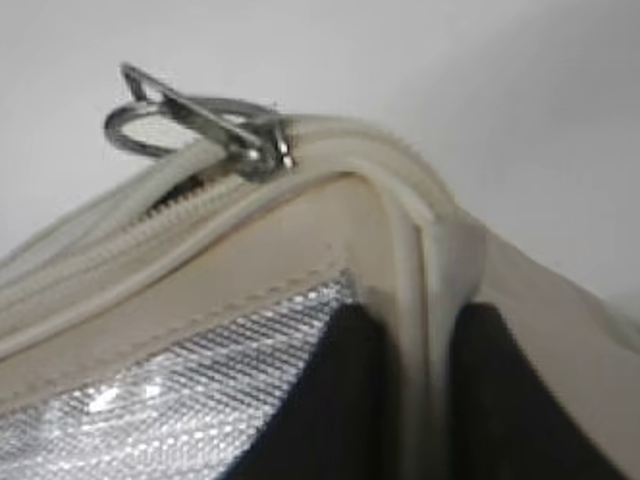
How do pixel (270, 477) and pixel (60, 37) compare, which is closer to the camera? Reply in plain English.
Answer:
The nearer to the camera, of pixel (270, 477) and pixel (60, 37), is pixel (270, 477).
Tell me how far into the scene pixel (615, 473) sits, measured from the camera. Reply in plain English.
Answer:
In camera coordinates, pixel (615, 473) has a depth of 80 mm.
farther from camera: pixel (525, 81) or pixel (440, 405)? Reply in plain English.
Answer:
Of the pair pixel (525, 81) and pixel (440, 405), the one farther out is pixel (525, 81).
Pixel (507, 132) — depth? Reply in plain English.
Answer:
The distance between the camera and pixel (507, 132) comes out to 265 mm.
